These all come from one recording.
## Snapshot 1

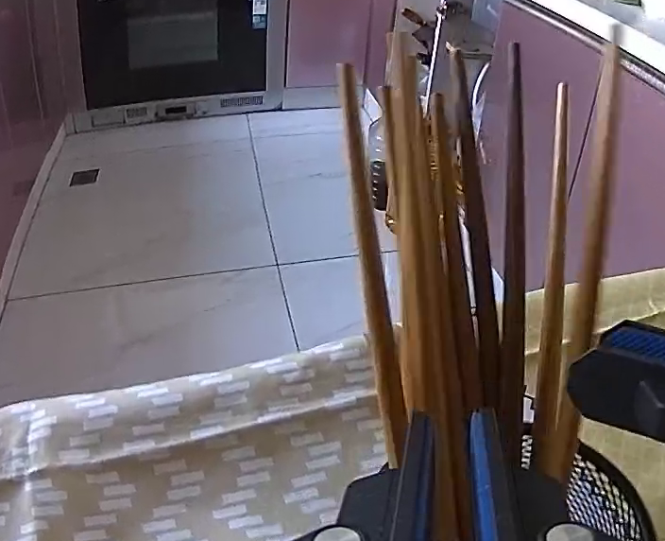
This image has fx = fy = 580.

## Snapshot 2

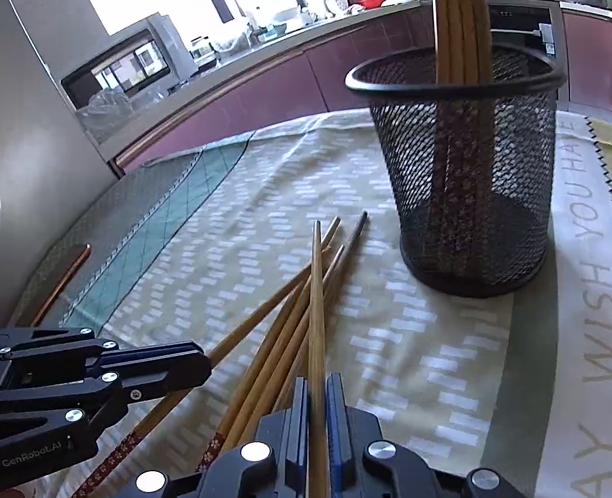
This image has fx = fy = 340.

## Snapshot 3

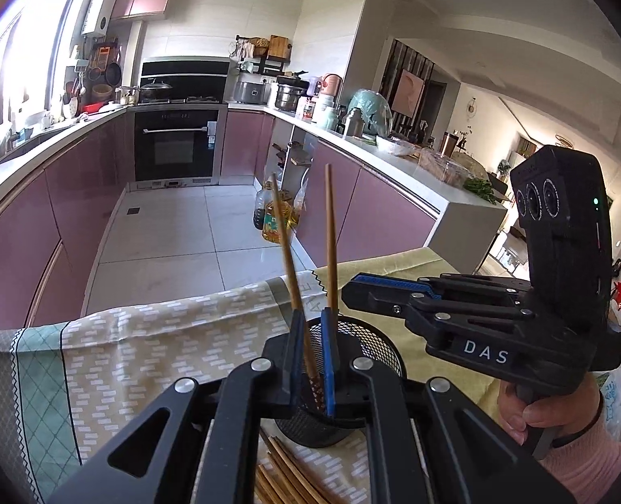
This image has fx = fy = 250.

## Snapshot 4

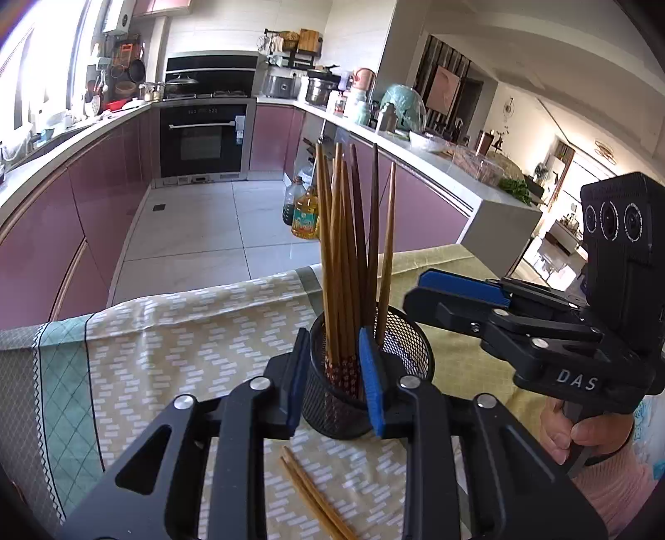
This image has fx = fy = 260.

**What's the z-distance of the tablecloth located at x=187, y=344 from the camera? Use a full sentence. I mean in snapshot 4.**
From where the picture was taken, the tablecloth located at x=187, y=344 is about 216 mm away.

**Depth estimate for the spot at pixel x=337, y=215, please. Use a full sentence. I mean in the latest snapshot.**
The distance from the camera to the spot at pixel x=337, y=215 is 163 mm.

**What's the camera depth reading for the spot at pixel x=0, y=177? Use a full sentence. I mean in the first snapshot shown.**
In camera coordinates, the spot at pixel x=0, y=177 has a depth of 1404 mm.

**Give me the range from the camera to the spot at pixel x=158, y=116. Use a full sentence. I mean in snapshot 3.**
The photo places the spot at pixel x=158, y=116 at a depth of 1523 mm.

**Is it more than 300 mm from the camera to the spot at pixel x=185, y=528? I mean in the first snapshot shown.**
Nope

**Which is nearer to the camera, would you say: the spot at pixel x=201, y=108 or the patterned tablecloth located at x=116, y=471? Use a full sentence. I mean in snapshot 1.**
Between the spot at pixel x=201, y=108 and the patterned tablecloth located at x=116, y=471, the lens is nearest to the patterned tablecloth located at x=116, y=471.

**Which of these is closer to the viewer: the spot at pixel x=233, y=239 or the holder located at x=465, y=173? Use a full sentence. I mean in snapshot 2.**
Checking the spot at pixel x=233, y=239 against the holder located at x=465, y=173, the one with less depth is the holder located at x=465, y=173.

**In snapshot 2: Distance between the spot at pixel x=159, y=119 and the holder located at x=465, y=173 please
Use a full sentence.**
The holder located at x=465, y=173 lies at a distance from the spot at pixel x=159, y=119 of about 721 mm.

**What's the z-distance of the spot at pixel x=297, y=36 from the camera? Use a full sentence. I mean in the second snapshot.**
The camera depth at the spot at pixel x=297, y=36 is 950 mm.

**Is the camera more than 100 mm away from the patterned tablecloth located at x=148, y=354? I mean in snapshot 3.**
Yep

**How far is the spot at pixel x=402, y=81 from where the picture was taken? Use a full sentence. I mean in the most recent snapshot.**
The spot at pixel x=402, y=81 has a depth from the camera of 1377 mm.

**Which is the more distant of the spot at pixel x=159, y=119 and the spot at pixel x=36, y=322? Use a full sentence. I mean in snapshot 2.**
Of the spot at pixel x=159, y=119 and the spot at pixel x=36, y=322, the one with the larger depth is the spot at pixel x=159, y=119.

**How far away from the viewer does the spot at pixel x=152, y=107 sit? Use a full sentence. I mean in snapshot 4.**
The distance from the camera to the spot at pixel x=152, y=107 is 1298 mm.

